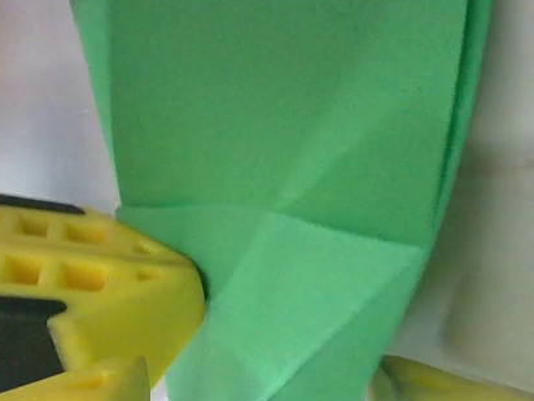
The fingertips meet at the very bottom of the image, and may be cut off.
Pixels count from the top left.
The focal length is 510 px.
> whats the distance gripper tips -> the thin bright green paper sheet at (x=284, y=40)
Roughly 2.4in
